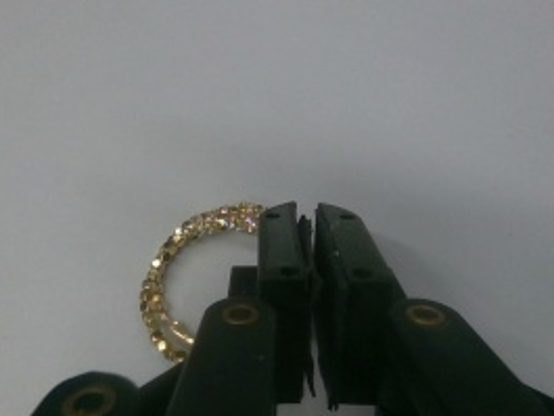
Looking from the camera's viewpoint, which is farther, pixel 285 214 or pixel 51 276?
pixel 51 276

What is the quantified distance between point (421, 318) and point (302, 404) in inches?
2.00

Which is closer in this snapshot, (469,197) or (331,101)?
(469,197)

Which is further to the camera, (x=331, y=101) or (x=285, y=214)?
(x=331, y=101)

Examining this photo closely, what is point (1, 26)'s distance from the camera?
18.9cm

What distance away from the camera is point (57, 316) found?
12.5 centimetres

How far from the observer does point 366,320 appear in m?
0.075

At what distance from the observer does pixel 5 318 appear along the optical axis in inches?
4.93

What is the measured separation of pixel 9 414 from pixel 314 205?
0.099 metres

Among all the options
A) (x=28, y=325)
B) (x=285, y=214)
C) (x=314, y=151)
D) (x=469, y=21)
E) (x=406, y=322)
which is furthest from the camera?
(x=469, y=21)

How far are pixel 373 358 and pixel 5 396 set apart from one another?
9.9 centimetres

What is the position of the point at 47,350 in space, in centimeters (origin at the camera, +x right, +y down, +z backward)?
(-6.3, 3.9, -12.0)

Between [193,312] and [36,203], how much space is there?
66 mm

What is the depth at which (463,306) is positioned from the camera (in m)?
0.117

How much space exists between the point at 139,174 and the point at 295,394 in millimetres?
92

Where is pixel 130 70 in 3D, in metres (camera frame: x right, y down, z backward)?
(-0.055, -0.052, -0.169)

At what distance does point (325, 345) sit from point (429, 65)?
0.114 meters

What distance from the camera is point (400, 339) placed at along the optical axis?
0.066 metres

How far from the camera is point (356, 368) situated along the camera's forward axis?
7.7 centimetres

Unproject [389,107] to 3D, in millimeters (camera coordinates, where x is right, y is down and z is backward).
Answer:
(37, -33, -151)

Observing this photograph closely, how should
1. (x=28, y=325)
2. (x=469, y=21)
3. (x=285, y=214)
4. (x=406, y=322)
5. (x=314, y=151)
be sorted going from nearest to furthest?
(x=406, y=322), (x=285, y=214), (x=28, y=325), (x=314, y=151), (x=469, y=21)

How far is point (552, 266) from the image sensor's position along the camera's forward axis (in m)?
0.120

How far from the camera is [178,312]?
123mm
